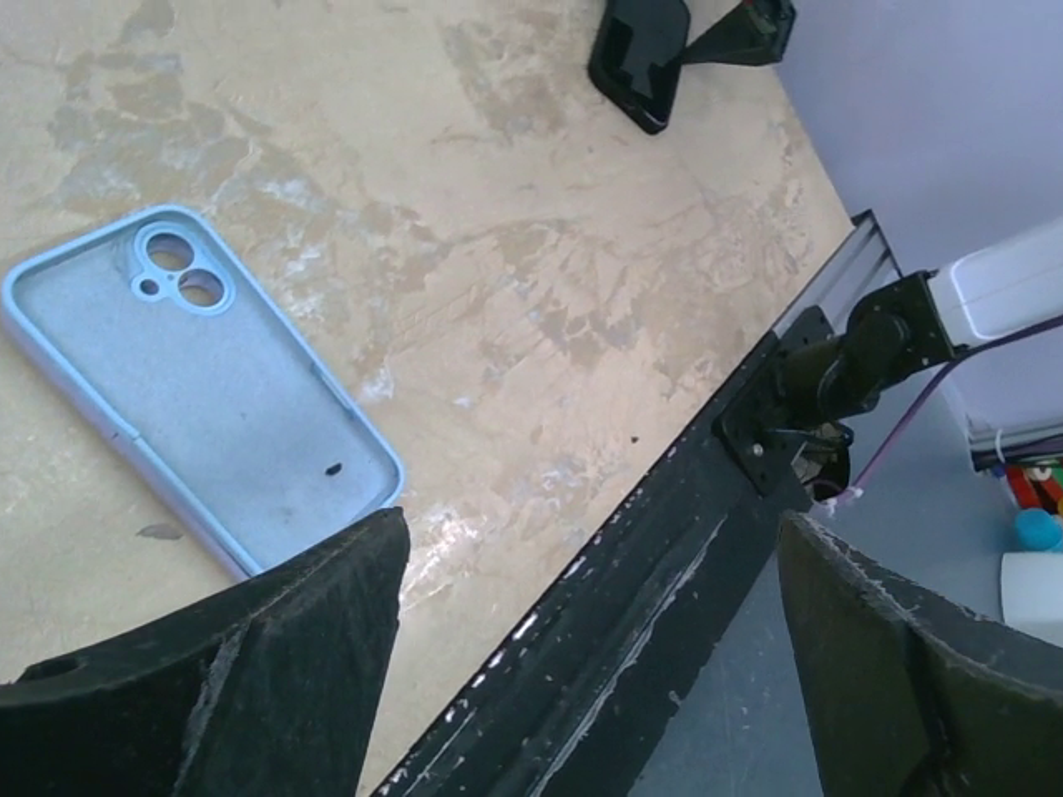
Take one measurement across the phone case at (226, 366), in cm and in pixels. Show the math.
True span: about 7.9 cm
Edge pixels: (120, 453), (285, 319)
Span in pixels = sqrt((285 - 120)^2 + (453 - 319)^2) = 213 px
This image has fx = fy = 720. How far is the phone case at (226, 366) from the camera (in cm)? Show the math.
Distance = focal length * true span / span in pixels = 720 * 7.9 / 213 = 26.7 cm
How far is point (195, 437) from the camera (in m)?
0.27
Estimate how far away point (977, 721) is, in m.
0.07
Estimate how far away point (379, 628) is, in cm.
12.9
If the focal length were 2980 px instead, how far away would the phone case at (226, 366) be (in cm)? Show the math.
Distance = focal length * true span / span in pixels = 2980 * 7.9 / 213 = 110.5 cm
